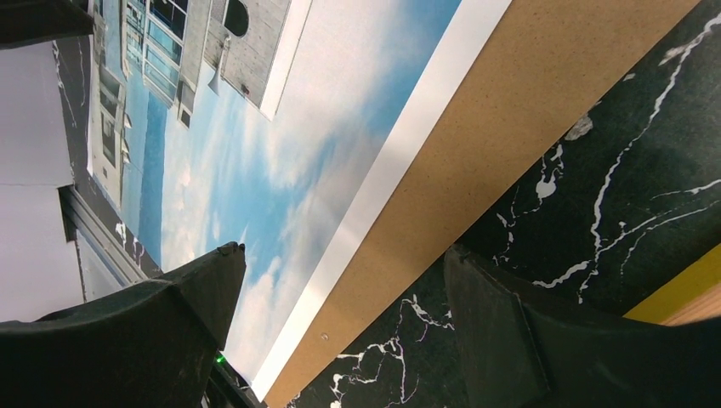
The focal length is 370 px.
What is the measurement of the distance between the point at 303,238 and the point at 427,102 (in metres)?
0.102

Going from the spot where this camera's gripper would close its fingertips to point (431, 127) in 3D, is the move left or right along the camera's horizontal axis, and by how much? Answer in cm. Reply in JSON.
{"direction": "right", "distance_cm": 3.4}

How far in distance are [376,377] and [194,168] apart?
0.177 m

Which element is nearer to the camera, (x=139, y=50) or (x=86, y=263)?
(x=139, y=50)

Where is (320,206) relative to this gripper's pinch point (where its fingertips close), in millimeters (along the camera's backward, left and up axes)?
(-36, 12, 18)

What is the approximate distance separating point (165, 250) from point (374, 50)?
0.272 m

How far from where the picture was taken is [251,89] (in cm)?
19.2

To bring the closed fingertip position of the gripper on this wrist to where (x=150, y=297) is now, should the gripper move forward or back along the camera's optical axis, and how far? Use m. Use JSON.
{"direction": "back", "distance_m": 0.063}

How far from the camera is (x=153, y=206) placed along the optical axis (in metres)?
0.309

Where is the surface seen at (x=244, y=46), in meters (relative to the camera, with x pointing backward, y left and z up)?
(-0.186, 0.059, 0.082)

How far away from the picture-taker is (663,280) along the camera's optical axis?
11.1 centimetres

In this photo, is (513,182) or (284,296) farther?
(284,296)

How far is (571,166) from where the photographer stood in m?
0.117

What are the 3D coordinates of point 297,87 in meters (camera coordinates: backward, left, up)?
(-0.172, 0.030, 0.056)

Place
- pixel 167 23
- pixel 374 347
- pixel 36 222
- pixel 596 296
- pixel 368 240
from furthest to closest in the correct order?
pixel 36 222 > pixel 167 23 > pixel 374 347 > pixel 368 240 > pixel 596 296

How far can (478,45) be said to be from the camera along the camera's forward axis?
0.120 metres

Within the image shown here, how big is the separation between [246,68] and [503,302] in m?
0.166

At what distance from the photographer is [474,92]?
12.6 centimetres

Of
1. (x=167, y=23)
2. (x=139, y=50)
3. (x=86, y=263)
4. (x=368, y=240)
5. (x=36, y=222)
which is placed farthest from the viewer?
(x=86, y=263)

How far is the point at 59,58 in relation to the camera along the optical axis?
351mm

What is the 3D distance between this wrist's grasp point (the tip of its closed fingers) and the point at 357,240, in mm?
29

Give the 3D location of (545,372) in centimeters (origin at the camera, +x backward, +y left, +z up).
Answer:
(-7.1, -3.6, -3.2)

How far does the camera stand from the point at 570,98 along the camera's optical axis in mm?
110

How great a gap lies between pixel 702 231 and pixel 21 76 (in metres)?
0.524

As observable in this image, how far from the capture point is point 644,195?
0.108 meters

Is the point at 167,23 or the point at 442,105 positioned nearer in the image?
the point at 442,105

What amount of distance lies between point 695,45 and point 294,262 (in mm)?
186
